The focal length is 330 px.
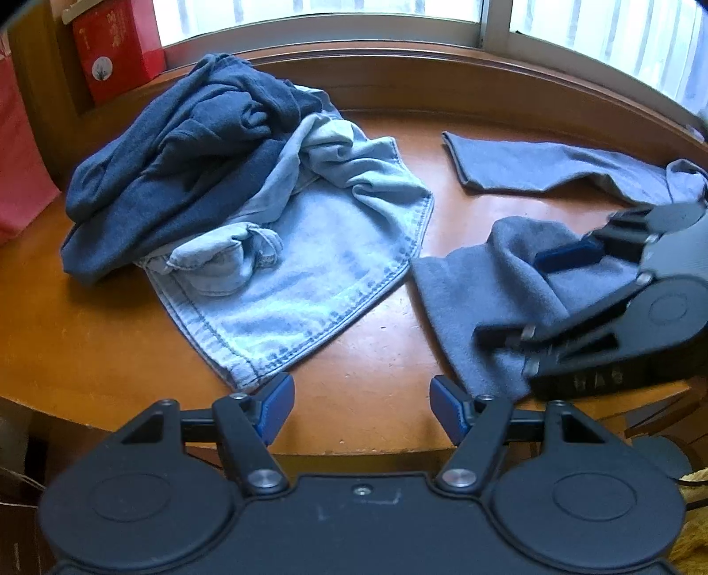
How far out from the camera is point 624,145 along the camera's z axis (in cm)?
40.4

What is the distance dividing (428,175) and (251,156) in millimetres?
164

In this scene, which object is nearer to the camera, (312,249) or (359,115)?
(312,249)

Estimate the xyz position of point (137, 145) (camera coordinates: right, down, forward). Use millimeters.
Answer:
(-161, -106, 177)

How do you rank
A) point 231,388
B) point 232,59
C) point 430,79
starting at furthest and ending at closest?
point 430,79 > point 232,59 > point 231,388

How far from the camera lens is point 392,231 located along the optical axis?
0.762ft

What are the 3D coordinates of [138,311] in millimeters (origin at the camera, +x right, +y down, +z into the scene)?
(-157, 13, 192)

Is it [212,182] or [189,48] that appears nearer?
[212,182]

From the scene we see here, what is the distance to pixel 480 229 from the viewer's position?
24.4 centimetres

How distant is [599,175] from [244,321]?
0.389m

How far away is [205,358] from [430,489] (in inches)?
6.18

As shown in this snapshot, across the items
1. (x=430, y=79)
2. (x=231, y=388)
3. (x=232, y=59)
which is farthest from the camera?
(x=430, y=79)

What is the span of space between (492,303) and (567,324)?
0.073m

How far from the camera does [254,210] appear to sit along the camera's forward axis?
20.6cm

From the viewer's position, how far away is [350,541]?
0.041m

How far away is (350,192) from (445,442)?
200 millimetres

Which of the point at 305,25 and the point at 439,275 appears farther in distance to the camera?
the point at 305,25

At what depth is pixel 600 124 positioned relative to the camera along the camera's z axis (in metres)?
0.384

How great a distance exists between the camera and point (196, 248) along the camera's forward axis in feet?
0.587

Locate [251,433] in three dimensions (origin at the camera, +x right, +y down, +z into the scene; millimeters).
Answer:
(-27, 35, 73)

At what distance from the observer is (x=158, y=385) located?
0.161 m

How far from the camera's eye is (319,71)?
1.137ft

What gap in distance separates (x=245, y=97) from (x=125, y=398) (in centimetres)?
22.0
